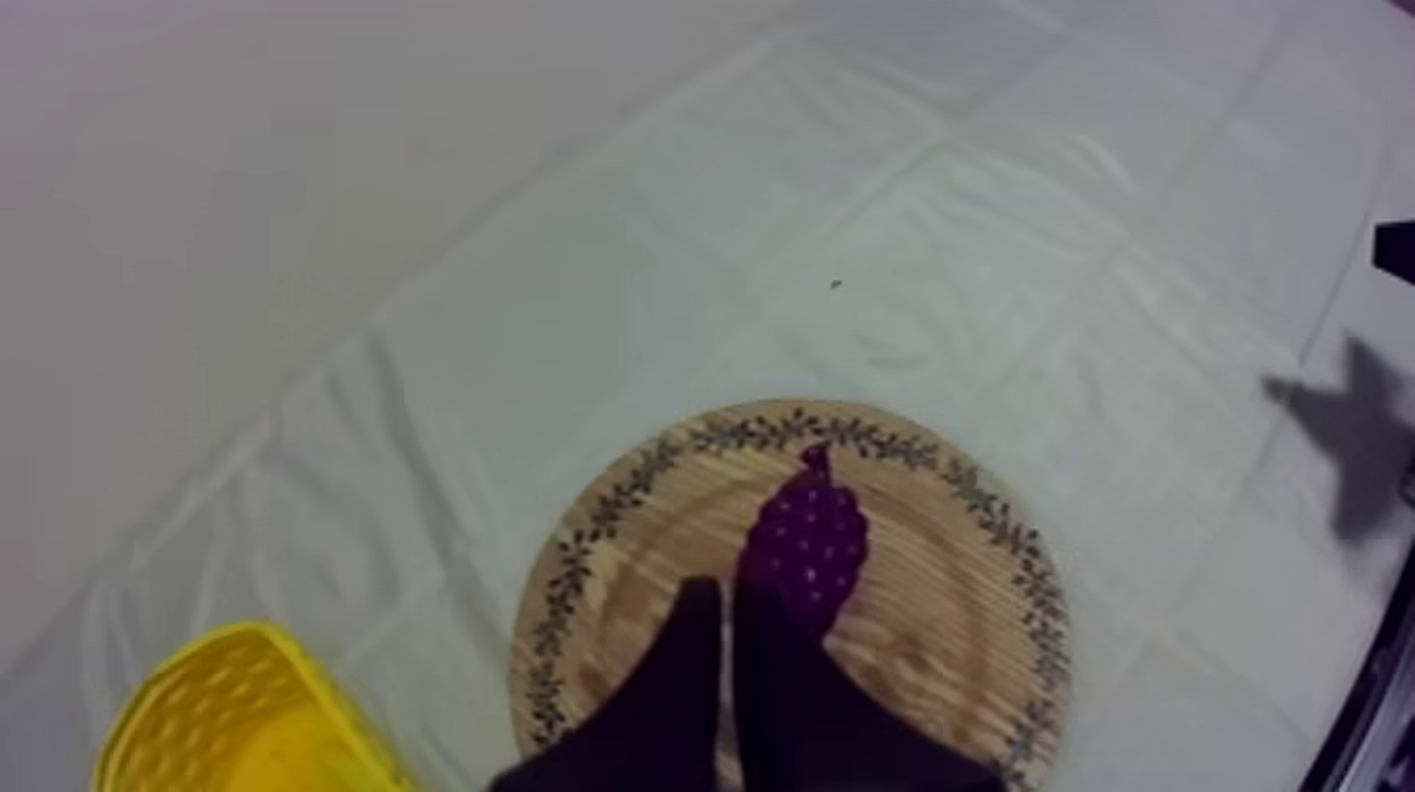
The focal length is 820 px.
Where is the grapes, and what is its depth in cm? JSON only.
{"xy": [813, 538], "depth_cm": 45.0}
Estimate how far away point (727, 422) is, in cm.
54.2
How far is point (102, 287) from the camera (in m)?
0.459
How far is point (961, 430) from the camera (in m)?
0.511
